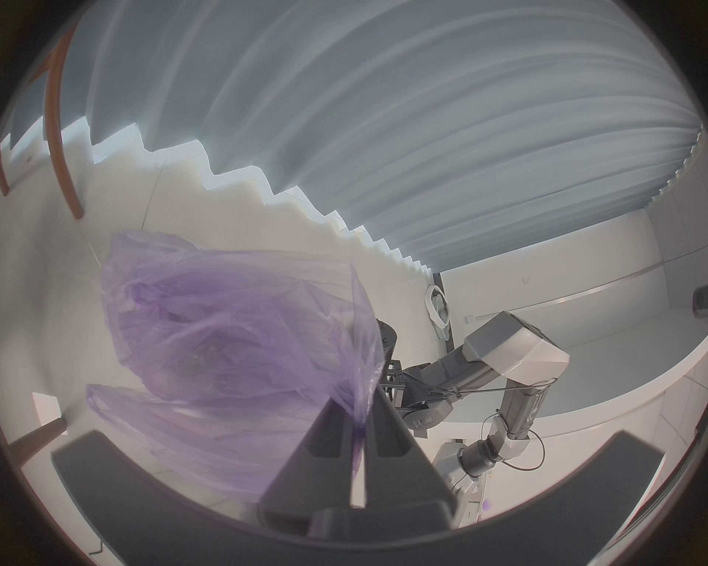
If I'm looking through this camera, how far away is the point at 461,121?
15.0 inches.

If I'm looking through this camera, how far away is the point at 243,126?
12.1 inches.

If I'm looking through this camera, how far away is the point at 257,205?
22.3 inches.

